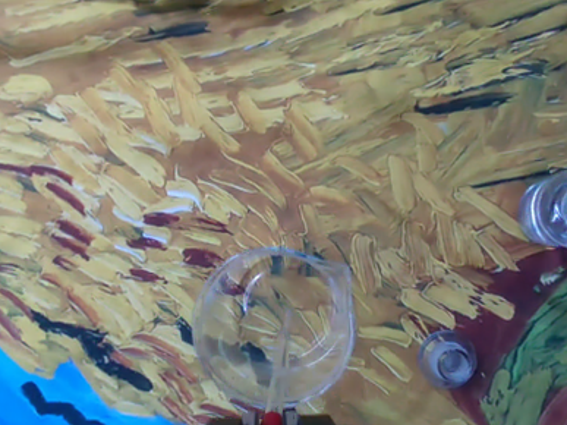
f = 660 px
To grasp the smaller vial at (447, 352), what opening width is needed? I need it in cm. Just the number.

3.7

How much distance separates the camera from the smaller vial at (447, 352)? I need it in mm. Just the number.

439

